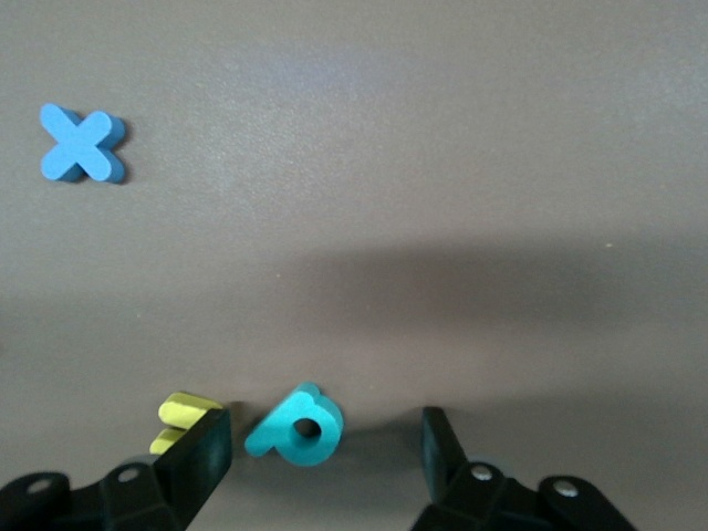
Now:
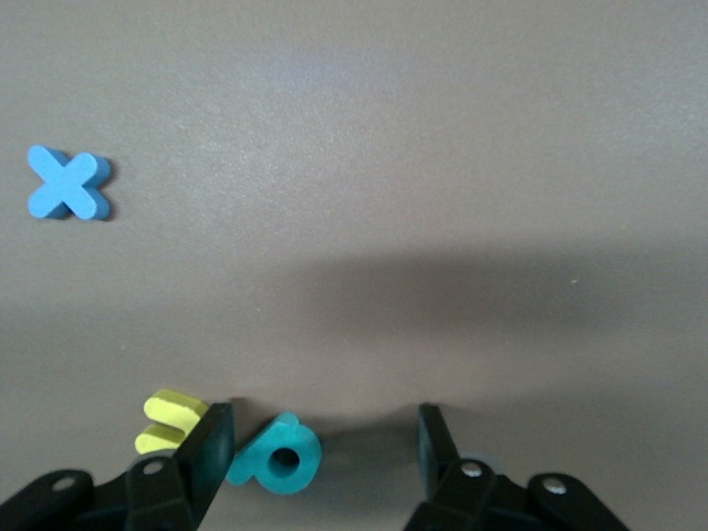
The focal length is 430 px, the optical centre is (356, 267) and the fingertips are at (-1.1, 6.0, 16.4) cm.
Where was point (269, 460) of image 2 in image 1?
[290, 431]
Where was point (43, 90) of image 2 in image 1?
[55, 46]
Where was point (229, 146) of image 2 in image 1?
[248, 105]
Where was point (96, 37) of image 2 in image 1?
out of view
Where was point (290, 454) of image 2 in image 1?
[311, 425]
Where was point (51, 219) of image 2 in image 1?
[64, 182]
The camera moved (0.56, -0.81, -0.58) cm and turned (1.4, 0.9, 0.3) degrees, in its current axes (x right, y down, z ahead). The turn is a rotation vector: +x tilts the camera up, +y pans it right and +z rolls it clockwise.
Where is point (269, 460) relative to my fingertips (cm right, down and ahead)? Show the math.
In image 1: (290, 431)
Lens distortion: small
With the camera's turn undone = (290, 431) rotated by (-1.4, -0.9, -0.3) degrees = (283, 444)
Shift in y = 444 − 460 = -16 px
Pixels from centre = 444 − 267 = 177 px
Depth = (focal length × move down − pixels from centre × move ahead) / shift = (430 × (-0.81) − 177 × (-0.58)) / (-16) = (-348.3 − (-102.66)) / (-16) = -245.64 / (-16) = 15.4 cm
Right of the camera = (x − centre x) × depth / focal length = (269 − 356) × 15.4 / 430 = -3.1 cm
Down from the camera = (y − centre y) × depth / focal length = (460 − 267) × 15.4 / 430 = 6.9 cm
From the fingertips = (right, down, depth) − fingertips = (-3.1, 6.9, 15.4) − (-1.1, 6.0, 16.4) = (-2.0, 0.9, -1.0) cm
If I closed now, would that point be between the fingertips? maybe
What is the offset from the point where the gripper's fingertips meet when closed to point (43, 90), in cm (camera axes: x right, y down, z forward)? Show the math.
In image 1: (55, 46)
Lens distortion: small
With the camera's turn undone = (55, 46) rotated by (-1.4, -0.9, -0.3) degrees = (47, 58)
Shift in y = 58 − 90 = -32 px
Pixels from centre = 58 − 267 = -209 px
Depth = (focal length × move down − pixels from centre × move ahead) / shift = (430 × (-0.81) − (-209) × (-0.58)) / (-32) = (-348.3 − 121.22) / (-32) = -469.52 / (-32) = 14.7 cm
Right of the camera ≈ -10.9 cm
Down from the camera ≈ -6.1 cm
From the fingertips = (right, down, depth) − fingertips = (-10.9, -6.1, 14.7) − (-1.1, 6.0, 16.4) = (-9.8, -12.1, -1.7) cm
If I closed now, would that point be between the fingertips? no
